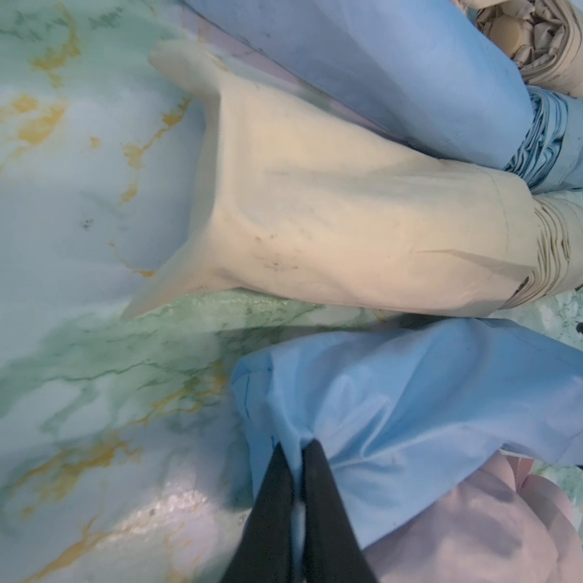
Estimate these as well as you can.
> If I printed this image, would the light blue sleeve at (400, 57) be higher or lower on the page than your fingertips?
Higher
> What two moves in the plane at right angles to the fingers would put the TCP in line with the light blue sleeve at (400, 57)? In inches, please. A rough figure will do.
Right 1 inch, up 4 inches
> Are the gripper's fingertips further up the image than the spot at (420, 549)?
Yes
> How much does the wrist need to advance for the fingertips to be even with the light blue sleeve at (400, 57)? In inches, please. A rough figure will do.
3 inches
